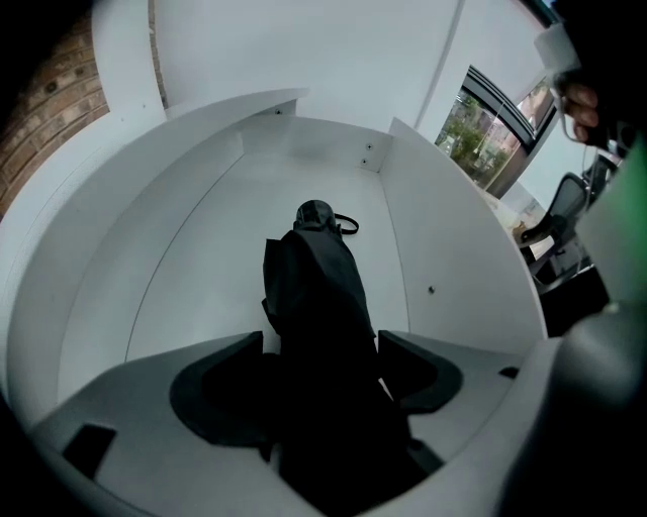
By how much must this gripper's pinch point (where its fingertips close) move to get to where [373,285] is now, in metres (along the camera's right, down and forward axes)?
(0.044, -0.025, 0.041)

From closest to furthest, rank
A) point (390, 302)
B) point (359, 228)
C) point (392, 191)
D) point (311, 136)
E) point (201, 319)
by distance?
point (201, 319), point (390, 302), point (359, 228), point (392, 191), point (311, 136)

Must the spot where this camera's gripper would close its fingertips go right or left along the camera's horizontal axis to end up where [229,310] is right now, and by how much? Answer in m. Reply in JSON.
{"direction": "left", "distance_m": 0.090}

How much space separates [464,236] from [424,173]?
0.09 metres

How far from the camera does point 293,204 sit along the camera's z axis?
0.644 feet

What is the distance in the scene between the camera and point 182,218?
0.16m

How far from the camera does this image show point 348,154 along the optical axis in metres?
0.26

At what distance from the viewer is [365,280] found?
0.15 metres

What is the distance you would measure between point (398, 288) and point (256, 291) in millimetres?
144

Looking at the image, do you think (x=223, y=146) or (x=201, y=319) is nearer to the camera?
(x=201, y=319)

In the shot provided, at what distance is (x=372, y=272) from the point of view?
0.16 meters

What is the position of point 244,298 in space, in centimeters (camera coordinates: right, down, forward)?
(-7.1, 3.7, 12.7)

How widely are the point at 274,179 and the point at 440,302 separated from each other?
0.870 ft

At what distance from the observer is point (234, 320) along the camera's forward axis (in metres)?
0.12

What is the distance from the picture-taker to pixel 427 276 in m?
0.12

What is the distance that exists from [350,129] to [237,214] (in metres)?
0.24

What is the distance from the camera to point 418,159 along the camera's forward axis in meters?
0.15

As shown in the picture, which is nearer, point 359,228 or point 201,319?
point 201,319

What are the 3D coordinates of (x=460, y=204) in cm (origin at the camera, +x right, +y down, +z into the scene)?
(10.6, -4.1, 9.0)

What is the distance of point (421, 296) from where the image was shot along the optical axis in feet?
0.41

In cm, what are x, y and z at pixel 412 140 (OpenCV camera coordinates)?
(11.9, -15.5, 15.4)

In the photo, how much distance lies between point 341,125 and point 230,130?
19.5cm

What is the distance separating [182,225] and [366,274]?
0.784 feet

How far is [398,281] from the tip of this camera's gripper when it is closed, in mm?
93

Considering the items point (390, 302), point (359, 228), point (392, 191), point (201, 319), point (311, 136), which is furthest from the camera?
point (311, 136)

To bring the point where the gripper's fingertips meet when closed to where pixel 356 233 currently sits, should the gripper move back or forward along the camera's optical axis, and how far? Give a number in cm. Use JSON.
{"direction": "forward", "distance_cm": 7.3}
